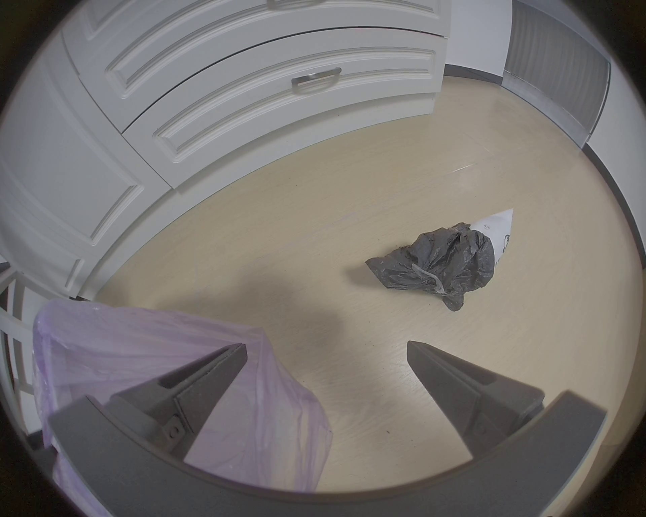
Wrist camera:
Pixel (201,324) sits 10.4 inches from the camera.
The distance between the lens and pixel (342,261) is 10.5 inches.
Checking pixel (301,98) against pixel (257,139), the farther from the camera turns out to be pixel (257,139).
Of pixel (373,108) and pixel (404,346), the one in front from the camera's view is pixel (404,346).
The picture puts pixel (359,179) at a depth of 13.1 inches.
